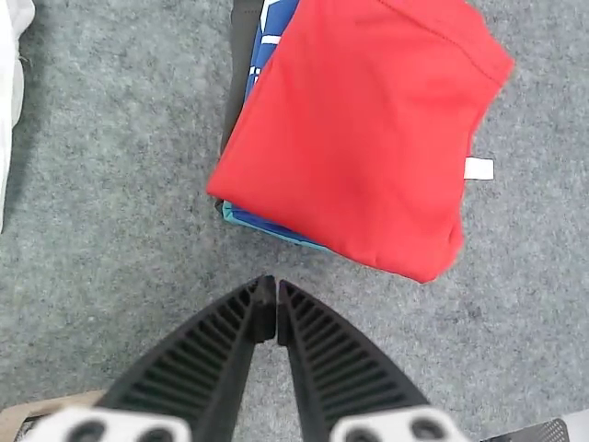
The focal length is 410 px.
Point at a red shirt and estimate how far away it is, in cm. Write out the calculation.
Location: (359, 138)
Opposite edges: (247, 81), (470, 150)
Span in the image = sqrt((470 - 247)^2 + (150 - 81)^2) = 233 px
Real span ≈ 14.4 cm
Distance = focal length * real span / span in the image = 410 * 14.4 / 233 = 25.3 cm
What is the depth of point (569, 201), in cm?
38.9
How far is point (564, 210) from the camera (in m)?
0.386
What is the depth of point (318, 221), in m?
0.237
